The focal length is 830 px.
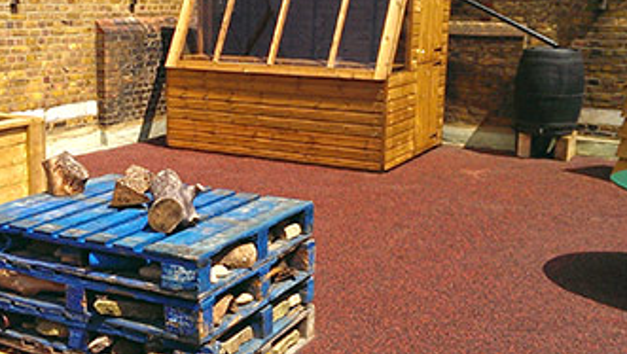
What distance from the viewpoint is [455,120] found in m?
12.3

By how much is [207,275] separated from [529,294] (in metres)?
2.93

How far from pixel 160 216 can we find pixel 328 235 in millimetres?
3219

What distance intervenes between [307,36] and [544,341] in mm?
6160

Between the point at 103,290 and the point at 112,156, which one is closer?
the point at 103,290

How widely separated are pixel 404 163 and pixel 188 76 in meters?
3.02

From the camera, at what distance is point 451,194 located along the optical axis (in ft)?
29.7

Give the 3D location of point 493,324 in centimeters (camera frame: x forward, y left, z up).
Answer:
(535, -112, -92)

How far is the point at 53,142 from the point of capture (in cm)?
1022

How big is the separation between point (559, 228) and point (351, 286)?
274 centimetres

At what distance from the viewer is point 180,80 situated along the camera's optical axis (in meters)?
10.9

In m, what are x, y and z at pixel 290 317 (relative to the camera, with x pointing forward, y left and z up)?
(4.68, 0.13, -0.79)

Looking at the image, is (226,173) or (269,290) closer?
(269,290)

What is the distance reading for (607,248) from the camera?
23.6 feet

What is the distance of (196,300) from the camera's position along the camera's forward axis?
12.4 feet

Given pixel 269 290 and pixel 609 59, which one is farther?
pixel 609 59

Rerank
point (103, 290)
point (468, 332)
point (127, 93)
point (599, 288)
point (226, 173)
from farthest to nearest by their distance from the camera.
point (127, 93), point (226, 173), point (599, 288), point (468, 332), point (103, 290)

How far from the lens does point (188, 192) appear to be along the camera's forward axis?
4512 millimetres

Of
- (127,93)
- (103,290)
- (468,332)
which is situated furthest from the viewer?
(127,93)

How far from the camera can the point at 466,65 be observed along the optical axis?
39.5 feet

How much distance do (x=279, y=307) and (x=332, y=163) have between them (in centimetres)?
566

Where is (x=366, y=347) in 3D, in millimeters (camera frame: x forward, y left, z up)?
(4891, -302, -987)

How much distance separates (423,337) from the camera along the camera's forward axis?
5066 mm
